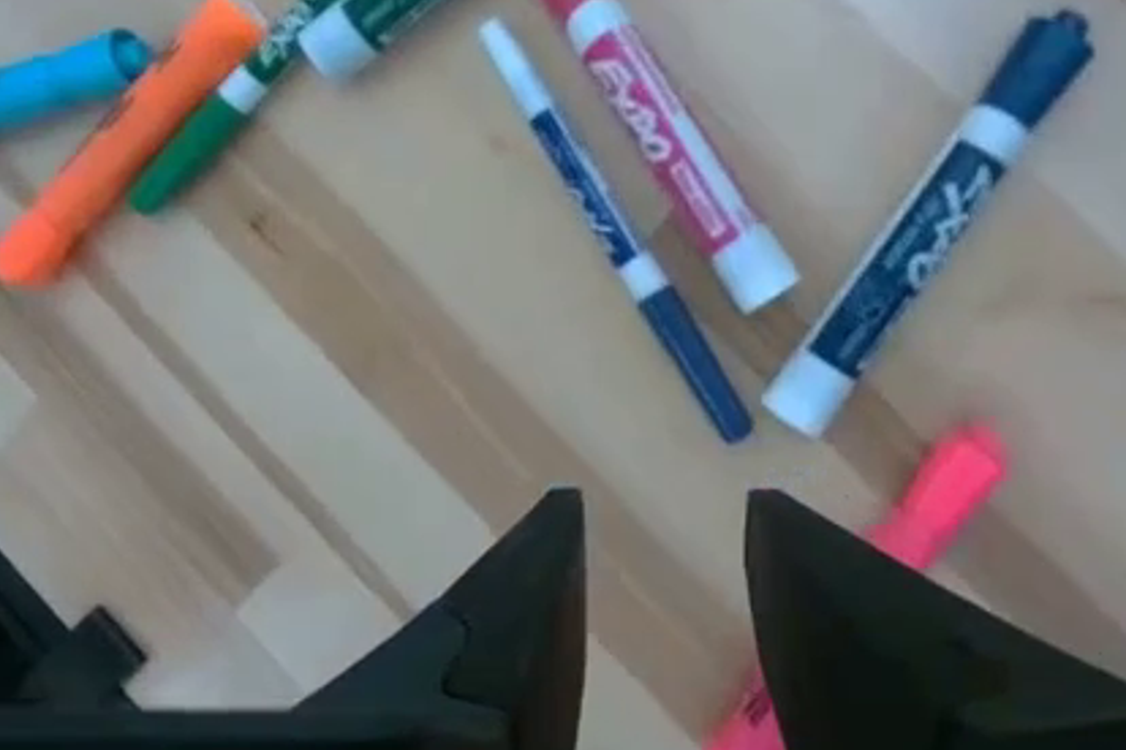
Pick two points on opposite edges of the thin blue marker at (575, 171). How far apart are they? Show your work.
Physical span ≈ 13.6 cm
Endpoints: (482, 25), (745, 437)
Span in pixels = √((745 - 482)² + (437 - 25)²) = 489 px
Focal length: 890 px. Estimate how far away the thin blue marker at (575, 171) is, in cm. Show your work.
Distance from the camera = focal length × physical span / span in pixels = 890 × 13.6 / 489 = 24.8 cm
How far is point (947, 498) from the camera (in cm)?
22.5
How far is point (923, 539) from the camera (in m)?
0.228
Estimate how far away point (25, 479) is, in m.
0.305
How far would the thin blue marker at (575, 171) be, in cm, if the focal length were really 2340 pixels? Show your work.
Distance from the camera = focal length × physical span / span in pixels = 2340 × 13.6 / 489 = 65.1 cm
